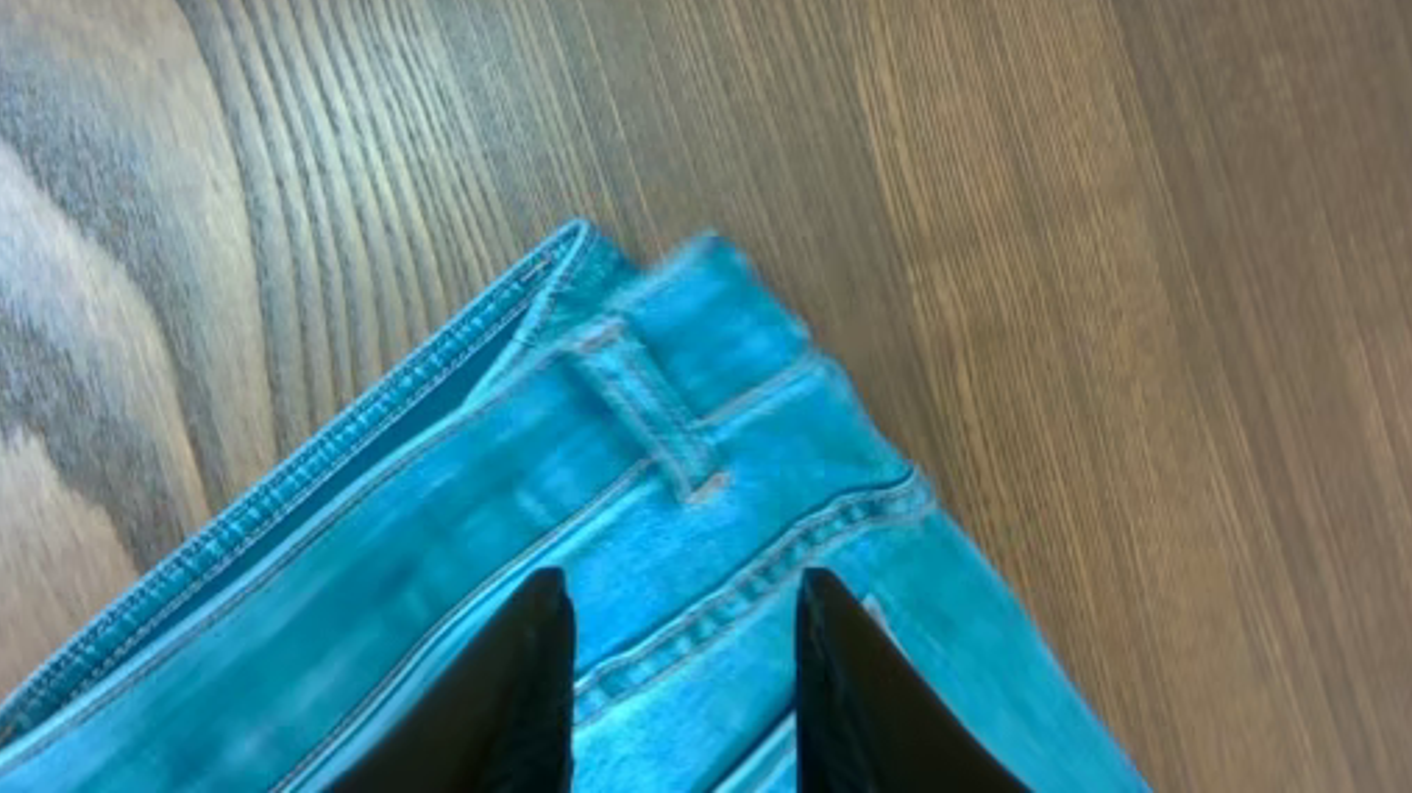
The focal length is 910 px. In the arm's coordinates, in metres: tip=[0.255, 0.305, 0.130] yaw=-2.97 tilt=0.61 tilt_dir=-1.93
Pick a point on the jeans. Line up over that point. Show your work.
Jeans: pixel (619, 435)
Spot straight below the gripper: (498, 460)
Error right in the image ≈ 0.031 m
Error up in the image ≈ 0.006 m
Image right, in the arm's axes = (cos(yaw), sin(yaw)) = (cos(-2.97), sin(-2.97)) = (-0.985, -0.171)
Image up, in the arm's axes = (-sin(yaw), cos(yaw)) = (0.171, -0.985)
Move = error right · image right + error up · image up = 0.031 · (-0.985, -0.171) + 0.006 · (0.171, -0.985) = (-0.030, -0.011) m
New position = tip + move = (0.255, 0.305) + (-0.030, -0.011) = (0.225, 0.294) m
Length of the move = √((-0.030)² + (-0.011)²) = 0.032 m
Lined up already (within 0.02 m)? 0.032 ≥ 0.02, so no
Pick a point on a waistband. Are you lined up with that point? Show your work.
Waistband: pixel (669, 338)
Spot straight below the gripper: (498, 460)
Error right in the image ≈ 0.045 m
Error up in the image ≈ 0.031 m
Image right, in the arm's axes = (cos(yaw), sin(yaw)) = (cos(-2.97), sin(-2.97)) = (-0.985, -0.171)
Image up, in the arm's axes = (-sin(yaw), cos(yaw)) = (0.171, -0.985)
Move = error right · image right + error up · image up = 0.045 · (-0.985, -0.171) + 0.031 · (0.171, -0.985) = (-0.039, -0.038) m
New position = tip + move = (0.255, 0.305) + (-0.039, -0.038) = (0.216, 0.267) m
Length of the move = √((-0.039)² + (-0.038)²) = 0.054 m
Lined up (within 0.02 m)? 0.054 ≥ 0.02, so no
